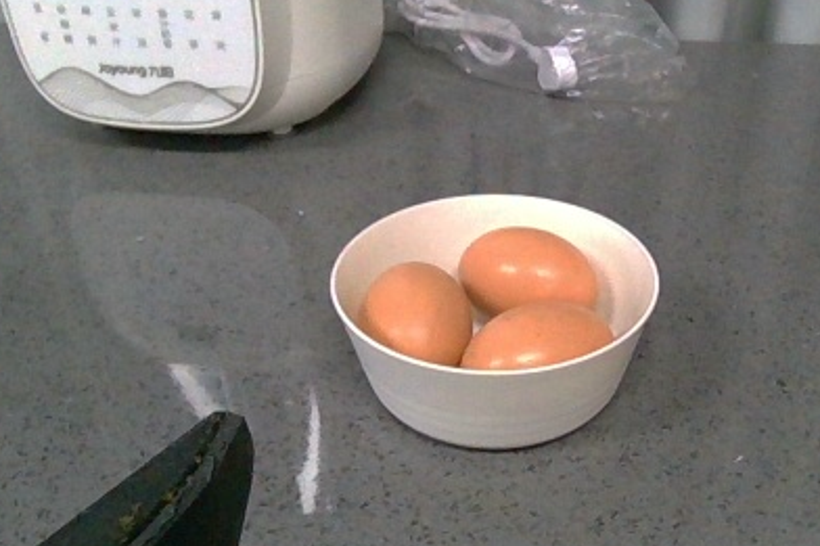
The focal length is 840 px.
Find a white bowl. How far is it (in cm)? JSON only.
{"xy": [450, 404], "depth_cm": 26.7}
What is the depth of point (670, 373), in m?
0.33
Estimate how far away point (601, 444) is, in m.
0.29
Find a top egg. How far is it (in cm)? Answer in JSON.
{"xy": [511, 268], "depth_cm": 32.3}
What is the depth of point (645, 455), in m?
0.29
